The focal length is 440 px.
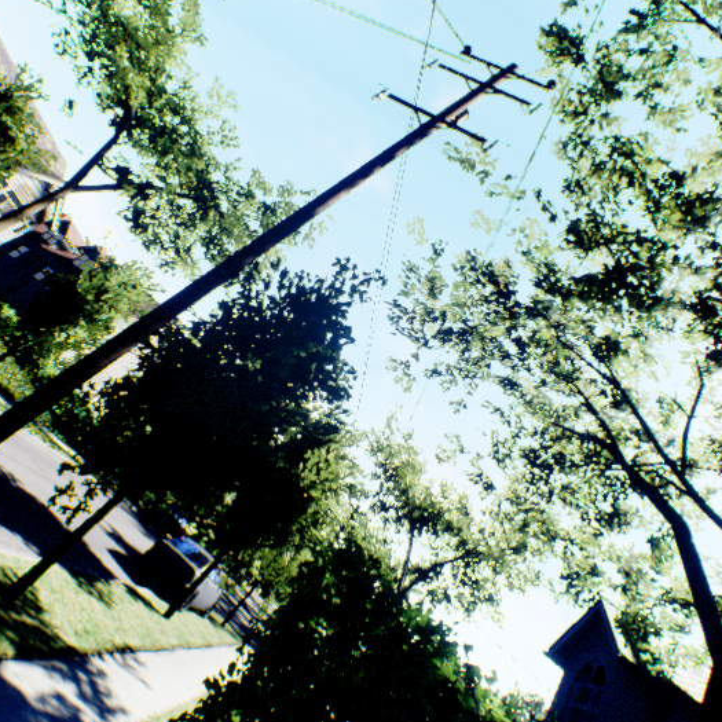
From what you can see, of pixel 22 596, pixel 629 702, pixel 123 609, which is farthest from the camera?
pixel 629 702

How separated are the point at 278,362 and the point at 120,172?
17237 mm

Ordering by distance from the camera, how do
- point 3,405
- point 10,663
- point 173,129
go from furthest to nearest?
point 173,129, point 3,405, point 10,663

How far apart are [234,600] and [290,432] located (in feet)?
110

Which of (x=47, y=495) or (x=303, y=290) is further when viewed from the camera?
(x=47, y=495)

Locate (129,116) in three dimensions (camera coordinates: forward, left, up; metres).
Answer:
(21.99, 12.01, 12.76)

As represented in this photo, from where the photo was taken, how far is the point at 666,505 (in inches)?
358

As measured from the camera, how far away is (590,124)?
8.50 meters

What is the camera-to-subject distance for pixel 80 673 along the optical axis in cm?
580

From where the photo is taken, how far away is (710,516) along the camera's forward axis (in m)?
7.23

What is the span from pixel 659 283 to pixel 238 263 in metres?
7.95

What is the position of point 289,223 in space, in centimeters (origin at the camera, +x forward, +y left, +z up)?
(583, 97, 188)

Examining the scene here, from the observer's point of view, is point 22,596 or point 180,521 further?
point 180,521

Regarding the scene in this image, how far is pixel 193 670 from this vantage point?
10.1 m

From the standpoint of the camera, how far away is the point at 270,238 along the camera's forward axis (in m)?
5.67

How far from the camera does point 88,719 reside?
5.13 m

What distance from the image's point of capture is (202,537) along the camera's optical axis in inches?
1956

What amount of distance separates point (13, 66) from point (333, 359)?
35329 millimetres

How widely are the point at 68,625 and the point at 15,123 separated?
39.9 feet

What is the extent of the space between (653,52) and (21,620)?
12036mm

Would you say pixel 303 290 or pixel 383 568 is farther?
pixel 383 568

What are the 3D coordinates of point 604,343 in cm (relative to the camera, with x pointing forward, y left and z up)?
(902, -497, 40)

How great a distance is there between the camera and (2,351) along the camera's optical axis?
83.9ft
